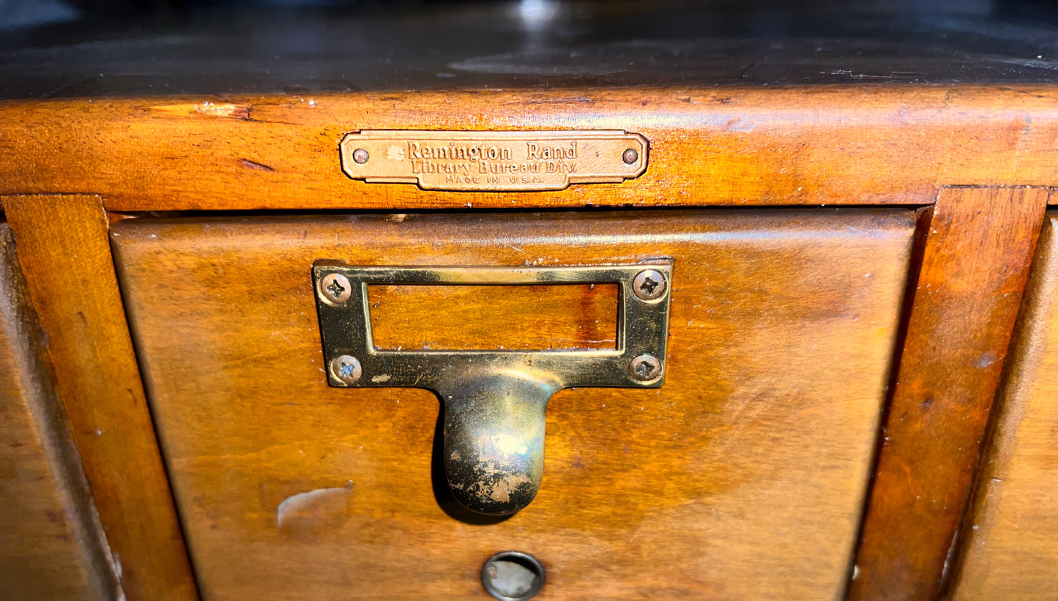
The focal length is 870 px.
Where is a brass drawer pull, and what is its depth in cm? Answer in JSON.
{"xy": [493, 377], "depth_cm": 19.0}
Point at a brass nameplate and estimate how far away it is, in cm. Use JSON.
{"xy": [493, 158], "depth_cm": 17.4}
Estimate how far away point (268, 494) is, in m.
0.207
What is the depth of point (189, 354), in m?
0.192
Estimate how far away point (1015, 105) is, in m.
0.171
